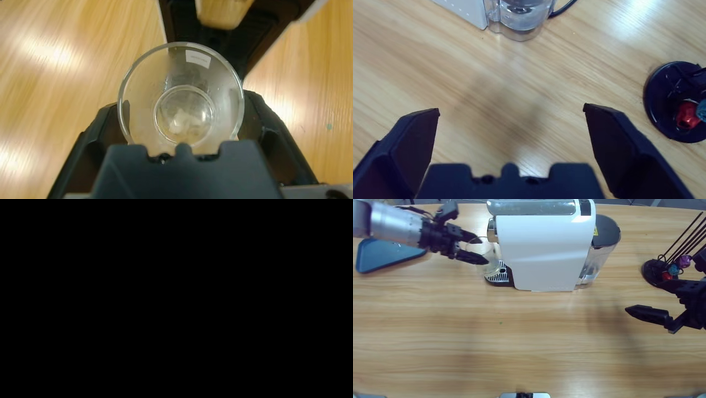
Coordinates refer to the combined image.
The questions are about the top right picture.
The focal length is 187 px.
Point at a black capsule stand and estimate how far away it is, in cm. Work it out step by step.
Pixel: (674, 101)
Edge pixels: (675, 62), (675, 139)
Size in the image = 139 - 62 = 77 px
Real size ≈ 10.5 cm
Distance from the camera = focal length × real size / size in the image = 187 × 10.5 / 77 = 25.5 cm
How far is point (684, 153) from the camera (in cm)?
24.4
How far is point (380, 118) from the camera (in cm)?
24.6
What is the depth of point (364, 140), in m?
0.241
